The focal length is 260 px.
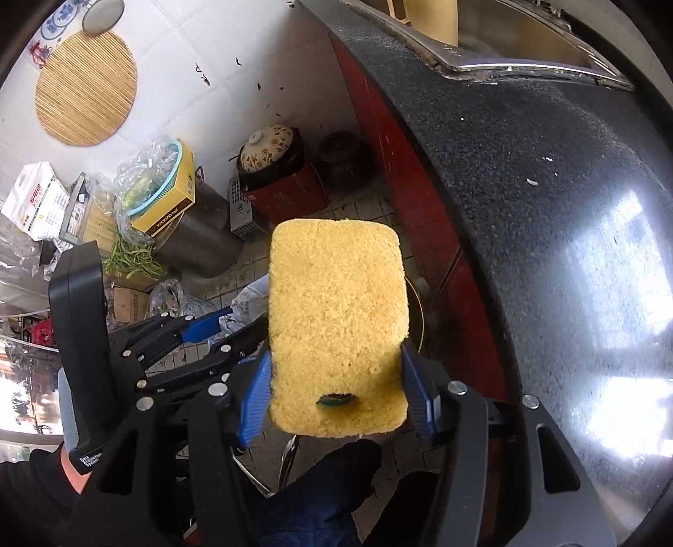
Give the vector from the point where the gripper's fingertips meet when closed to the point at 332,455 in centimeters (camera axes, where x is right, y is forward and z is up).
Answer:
(-1.6, 44.6, -44.8)

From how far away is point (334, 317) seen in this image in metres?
0.111

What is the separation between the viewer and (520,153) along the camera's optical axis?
0.419ft

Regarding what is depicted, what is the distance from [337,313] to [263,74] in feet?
2.983

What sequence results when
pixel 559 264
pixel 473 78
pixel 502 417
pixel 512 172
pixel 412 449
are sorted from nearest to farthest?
pixel 502 417
pixel 559 264
pixel 512 172
pixel 473 78
pixel 412 449

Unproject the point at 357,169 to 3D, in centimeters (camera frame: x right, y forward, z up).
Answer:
(7.3, 91.9, 40.4)

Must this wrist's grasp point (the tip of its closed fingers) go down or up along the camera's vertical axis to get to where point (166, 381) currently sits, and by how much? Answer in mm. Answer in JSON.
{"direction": "down", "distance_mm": 24}

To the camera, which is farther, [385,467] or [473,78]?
[385,467]

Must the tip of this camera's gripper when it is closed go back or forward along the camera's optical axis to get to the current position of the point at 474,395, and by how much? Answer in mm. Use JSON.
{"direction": "back", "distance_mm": 60}

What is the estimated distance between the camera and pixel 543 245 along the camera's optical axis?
11.2 cm

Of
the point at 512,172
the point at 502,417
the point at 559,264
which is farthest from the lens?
the point at 512,172

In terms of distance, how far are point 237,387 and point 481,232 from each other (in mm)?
138

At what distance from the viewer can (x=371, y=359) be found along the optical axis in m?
0.107

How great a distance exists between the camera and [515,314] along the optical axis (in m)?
0.110

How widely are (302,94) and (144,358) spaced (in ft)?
3.123

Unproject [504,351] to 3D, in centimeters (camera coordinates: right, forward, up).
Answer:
(8.8, 11.2, -4.0)

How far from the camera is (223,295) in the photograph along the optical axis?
3.570 ft

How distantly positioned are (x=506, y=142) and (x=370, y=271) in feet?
0.448

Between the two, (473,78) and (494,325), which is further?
(473,78)

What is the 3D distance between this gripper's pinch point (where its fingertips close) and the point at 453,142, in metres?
0.149

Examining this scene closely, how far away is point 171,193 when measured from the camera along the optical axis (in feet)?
2.153

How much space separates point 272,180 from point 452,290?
2.326 ft

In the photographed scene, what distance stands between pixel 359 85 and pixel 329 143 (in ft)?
1.412

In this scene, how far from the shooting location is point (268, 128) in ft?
2.660

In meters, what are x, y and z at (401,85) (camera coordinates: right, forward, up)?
(0.054, 0.171, 0.162)

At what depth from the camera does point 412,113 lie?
0.160m
